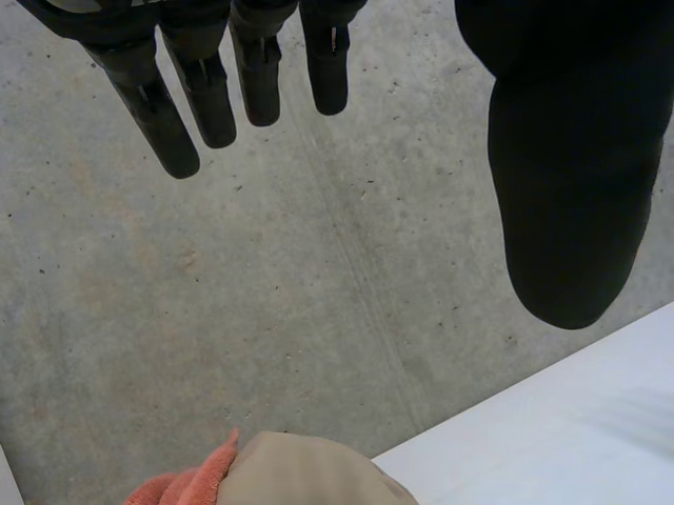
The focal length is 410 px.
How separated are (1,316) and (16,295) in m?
0.035

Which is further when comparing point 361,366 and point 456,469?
point 361,366

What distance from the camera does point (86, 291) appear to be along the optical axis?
612 mm

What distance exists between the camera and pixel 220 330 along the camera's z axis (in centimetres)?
64.4

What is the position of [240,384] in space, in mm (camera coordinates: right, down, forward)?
(-152, 201, 645)

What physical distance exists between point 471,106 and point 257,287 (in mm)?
503

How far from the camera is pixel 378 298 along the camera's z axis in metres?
0.697

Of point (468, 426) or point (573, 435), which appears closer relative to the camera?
point (573, 435)

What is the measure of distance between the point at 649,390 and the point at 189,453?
0.659 metres

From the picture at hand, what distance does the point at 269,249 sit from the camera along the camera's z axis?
0.667 metres

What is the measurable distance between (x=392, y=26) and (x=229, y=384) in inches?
26.49

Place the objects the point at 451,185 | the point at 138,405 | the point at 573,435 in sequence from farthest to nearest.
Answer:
the point at 451,185 → the point at 138,405 → the point at 573,435

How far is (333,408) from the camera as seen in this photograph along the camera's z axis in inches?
26.39

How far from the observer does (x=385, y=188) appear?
71.3 centimetres

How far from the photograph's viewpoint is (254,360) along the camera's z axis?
0.651 metres

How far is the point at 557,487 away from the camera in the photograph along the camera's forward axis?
0.444 m

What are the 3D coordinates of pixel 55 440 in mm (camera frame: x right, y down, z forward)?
(-408, 266, 590)
